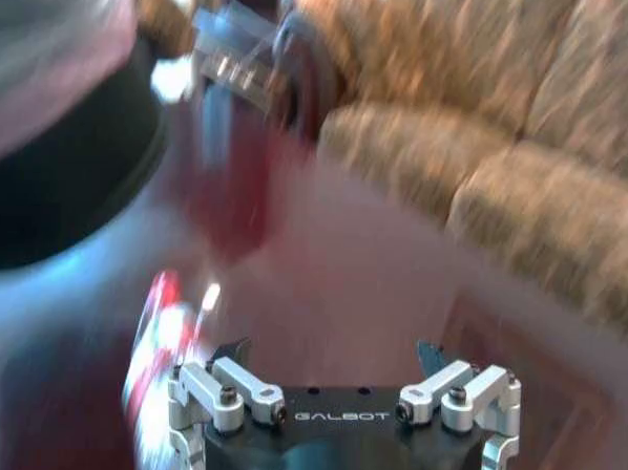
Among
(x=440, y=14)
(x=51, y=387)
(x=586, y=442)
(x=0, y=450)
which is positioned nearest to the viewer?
(x=0, y=450)

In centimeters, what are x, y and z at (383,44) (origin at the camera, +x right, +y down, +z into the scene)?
(23.3, -47.8, 114.3)

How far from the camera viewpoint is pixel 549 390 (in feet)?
1.105

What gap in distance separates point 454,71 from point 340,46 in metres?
0.462

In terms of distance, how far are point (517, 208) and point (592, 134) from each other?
0.511 metres

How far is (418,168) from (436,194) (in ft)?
0.234

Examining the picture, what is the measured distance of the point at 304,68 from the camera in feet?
3.718

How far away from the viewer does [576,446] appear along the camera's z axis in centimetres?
30.2

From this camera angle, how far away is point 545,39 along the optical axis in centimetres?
111.0

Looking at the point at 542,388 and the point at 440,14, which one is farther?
the point at 440,14

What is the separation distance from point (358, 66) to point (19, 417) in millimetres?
1091

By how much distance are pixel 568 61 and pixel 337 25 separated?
0.734m

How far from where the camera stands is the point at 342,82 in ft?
3.717

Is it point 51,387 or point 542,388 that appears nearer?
point 51,387

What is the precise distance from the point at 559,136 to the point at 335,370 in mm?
1125

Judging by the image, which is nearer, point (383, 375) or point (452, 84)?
point (383, 375)

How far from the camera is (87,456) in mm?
234

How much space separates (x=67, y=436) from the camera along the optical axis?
0.243 m

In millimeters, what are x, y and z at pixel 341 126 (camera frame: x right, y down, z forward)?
(84, -250, 1051)

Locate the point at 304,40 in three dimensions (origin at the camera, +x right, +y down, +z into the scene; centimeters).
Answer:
(-3.3, -47.6, 111.2)

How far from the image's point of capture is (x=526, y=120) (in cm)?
114.8

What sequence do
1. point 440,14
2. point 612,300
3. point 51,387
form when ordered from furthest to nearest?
point 440,14 > point 612,300 > point 51,387

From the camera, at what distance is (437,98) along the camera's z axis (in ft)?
4.190
